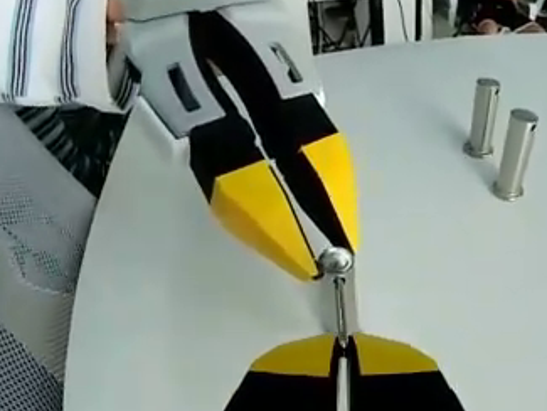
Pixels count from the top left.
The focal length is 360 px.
[request] In this picture, how far from the camera is pixel [424, 255] (centimeters)?
[reply] 20
[request] What's the distance to pixel [172, 22] from the camera position (centimeters)?
[reply] 14
[request] Please give distance of pixel [546, 108] from pixel [197, 120]. In centimeters, please.
[reply] 38
